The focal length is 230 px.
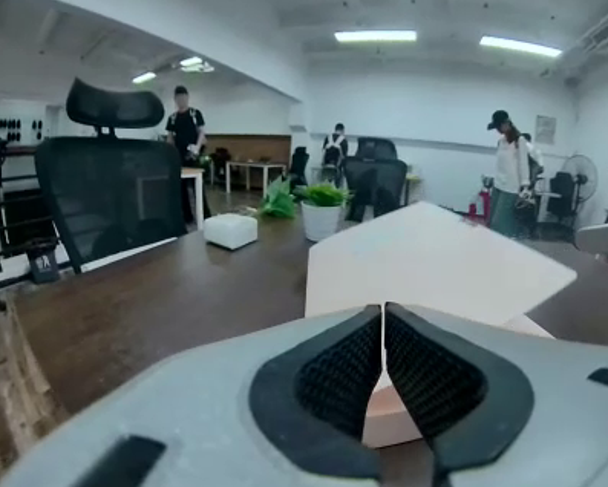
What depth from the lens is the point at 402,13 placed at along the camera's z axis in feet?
6.85

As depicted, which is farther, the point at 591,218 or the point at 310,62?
the point at 310,62

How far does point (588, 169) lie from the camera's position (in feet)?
5.94

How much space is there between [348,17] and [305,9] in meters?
0.79

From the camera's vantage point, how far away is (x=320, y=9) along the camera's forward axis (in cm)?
264.5

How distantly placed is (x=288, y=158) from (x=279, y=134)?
0.61 metres

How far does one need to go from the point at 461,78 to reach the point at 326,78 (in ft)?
9.22

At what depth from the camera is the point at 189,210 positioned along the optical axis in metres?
3.25

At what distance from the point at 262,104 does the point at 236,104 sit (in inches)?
31.34

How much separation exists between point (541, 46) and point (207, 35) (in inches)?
173.60

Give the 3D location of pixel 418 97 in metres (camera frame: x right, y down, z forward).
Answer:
(2.063, -2.757, 3.419)

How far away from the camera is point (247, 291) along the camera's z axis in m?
0.41

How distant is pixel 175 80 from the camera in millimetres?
5588

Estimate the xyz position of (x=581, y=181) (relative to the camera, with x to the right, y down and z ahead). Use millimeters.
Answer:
(4443, -761, 1961)

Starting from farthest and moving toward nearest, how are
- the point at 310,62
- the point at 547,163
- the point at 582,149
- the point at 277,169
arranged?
the point at 277,169, the point at 310,62, the point at 547,163, the point at 582,149

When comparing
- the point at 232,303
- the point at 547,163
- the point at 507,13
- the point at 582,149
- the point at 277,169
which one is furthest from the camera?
the point at 277,169

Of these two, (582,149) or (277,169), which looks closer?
(582,149)

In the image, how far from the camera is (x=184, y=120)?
2.62 meters

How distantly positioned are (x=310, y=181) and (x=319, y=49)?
2.79m

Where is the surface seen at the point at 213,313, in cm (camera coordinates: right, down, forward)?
(-13.5, 10.4, 35.9)

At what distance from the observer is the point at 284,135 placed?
501.7 centimetres

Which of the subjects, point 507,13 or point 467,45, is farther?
point 467,45

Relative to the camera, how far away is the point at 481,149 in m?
3.23
